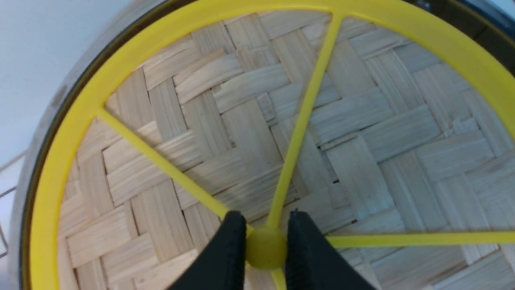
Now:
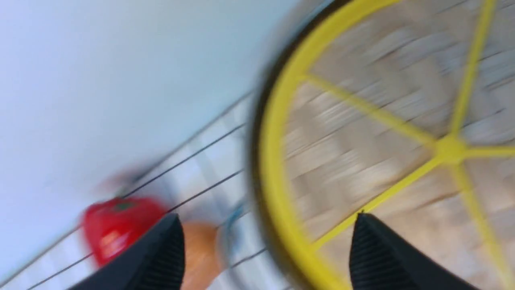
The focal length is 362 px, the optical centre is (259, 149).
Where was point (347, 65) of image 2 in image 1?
[153, 101]
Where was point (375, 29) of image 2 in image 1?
[194, 54]
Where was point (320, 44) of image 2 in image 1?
[121, 69]
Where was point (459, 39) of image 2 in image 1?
[294, 77]
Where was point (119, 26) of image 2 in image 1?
out of view
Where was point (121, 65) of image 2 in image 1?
out of view
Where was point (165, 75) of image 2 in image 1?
out of view
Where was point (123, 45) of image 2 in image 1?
out of view
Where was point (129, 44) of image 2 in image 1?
out of view
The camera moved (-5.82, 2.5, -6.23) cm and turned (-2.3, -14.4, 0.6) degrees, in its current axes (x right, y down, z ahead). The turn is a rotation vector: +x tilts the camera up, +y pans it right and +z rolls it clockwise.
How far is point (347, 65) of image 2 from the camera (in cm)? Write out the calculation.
In image 1: (153, 101)
Lens distortion: small
Without the rotation = (153, 101) rotated by (2.3, 14.4, -0.6) degrees = (246, 89)
Parallax in x = 246 - 347 = -101 px
Pixels from centre = 246 - 259 = -13 px
Depth = (focal length · move right - pixels from centre · move ahead) / parallax = (362 · (-5.82) - (-13) · (-6.23)) / (-101) = (-2106.84 - 80.99) / (-101) = -2187.83 / (-101) = 21.7 cm
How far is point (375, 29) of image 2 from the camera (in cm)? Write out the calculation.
In image 1: (194, 54)
Lens distortion: small
Without the rotation = (194, 54) rotated by (2.3, 14.4, -0.6) degrees = (284, 40)
Parallax in x = 284 - 375 = -91 px
Pixels from centre = 284 - 259 = 25 px
Depth = (focal length · move right - pixels from centre · move ahead) / parallax = (362 · (-5.82) - 25 · (-6.23)) / (-91) = (-2106.84 - (-155.75)) / (-91) = -1951.09 / (-91) = 21.4 cm
